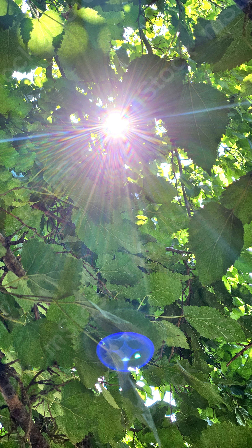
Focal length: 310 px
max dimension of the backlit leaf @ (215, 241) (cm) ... 9.4
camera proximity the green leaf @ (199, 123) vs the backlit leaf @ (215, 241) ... backlit leaf
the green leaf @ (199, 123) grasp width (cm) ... 8.8
